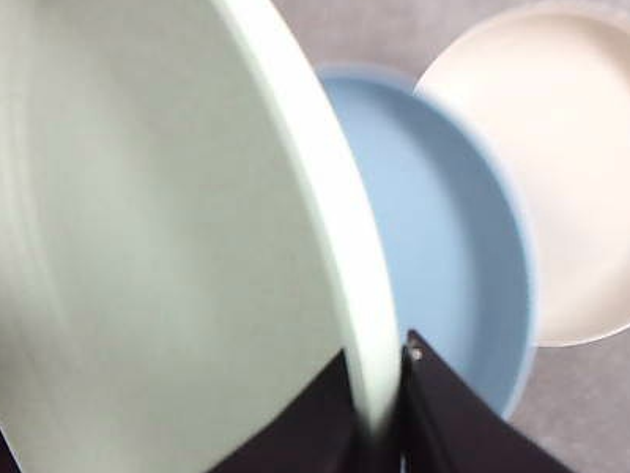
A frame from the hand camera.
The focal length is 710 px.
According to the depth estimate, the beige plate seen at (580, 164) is 416 mm from the camera.
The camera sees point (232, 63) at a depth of 138 mm.
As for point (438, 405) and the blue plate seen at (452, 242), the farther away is the blue plate seen at (452, 242).
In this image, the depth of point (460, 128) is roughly 283 mm.
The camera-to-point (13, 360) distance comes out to 226 mm.
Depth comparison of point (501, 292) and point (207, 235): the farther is point (501, 292).
